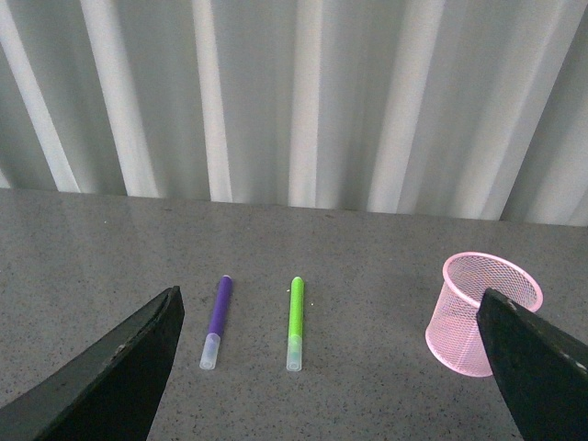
distance camera to the spot at pixel (x=161, y=376): 0.087 m
closest between the spot at pixel (x=35, y=96) and the spot at pixel (x=152, y=412): the spot at pixel (x=152, y=412)
farthest of the spot at pixel (x=223, y=28) and the spot at pixel (x=329, y=413): the spot at pixel (x=223, y=28)
